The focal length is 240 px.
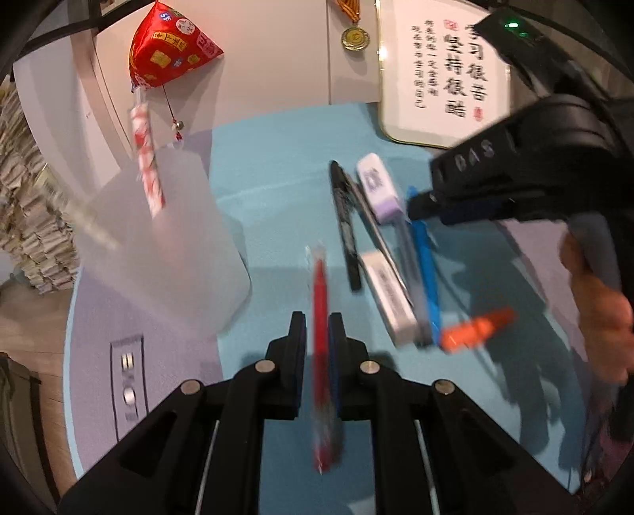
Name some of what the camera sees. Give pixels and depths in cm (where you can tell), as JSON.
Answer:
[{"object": "red pen", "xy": [322, 300], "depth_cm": 15.1}, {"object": "black pen", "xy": [344, 226], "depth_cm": 18.1}, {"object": "gold medal", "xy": [355, 38]}, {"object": "blue mat", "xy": [277, 190], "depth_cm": 21.6}, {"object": "grey mat", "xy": [126, 380], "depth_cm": 11.7}, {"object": "frosted cup", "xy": [166, 246], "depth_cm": 8.0}]

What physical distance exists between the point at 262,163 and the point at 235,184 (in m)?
0.043

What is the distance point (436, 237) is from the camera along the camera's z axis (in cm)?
18.0

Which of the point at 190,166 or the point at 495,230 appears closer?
the point at 190,166

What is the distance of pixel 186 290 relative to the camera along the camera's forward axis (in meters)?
0.101

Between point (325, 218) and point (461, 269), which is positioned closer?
point (461, 269)

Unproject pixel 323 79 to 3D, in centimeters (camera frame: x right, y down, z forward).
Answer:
(1.1, -41.9, 45.6)

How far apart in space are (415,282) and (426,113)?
0.224 metres

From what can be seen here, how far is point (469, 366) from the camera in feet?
0.395

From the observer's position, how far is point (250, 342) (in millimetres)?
139

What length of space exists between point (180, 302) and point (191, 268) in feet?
0.066

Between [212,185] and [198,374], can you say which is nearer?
[198,374]

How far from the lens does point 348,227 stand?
180 millimetres

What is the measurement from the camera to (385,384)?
6.6 cm

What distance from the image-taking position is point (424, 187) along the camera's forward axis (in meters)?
0.214

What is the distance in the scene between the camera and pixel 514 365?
4.50 inches

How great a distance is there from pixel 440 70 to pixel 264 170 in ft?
0.828

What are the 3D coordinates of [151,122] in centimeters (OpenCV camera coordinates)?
(-40.0, -32.7, 41.0)
